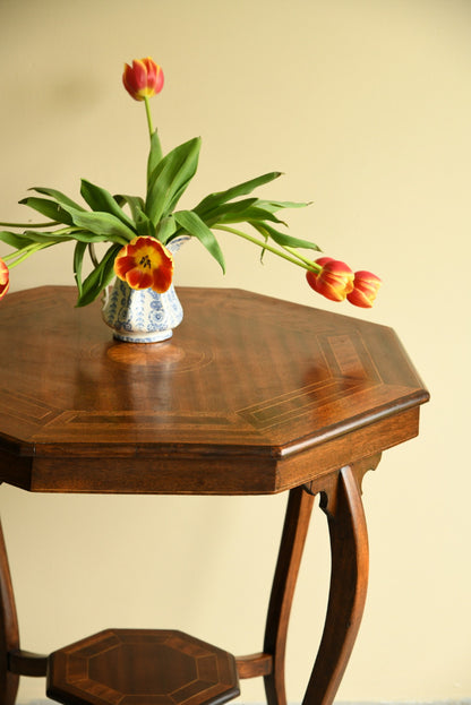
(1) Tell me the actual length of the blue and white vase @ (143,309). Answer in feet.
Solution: 0.5 ft.
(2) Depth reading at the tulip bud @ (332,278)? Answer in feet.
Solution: 5.8 ft.
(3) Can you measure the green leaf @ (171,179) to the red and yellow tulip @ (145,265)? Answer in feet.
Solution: 0.5 ft.
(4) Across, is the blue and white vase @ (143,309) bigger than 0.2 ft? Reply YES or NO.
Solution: YES.
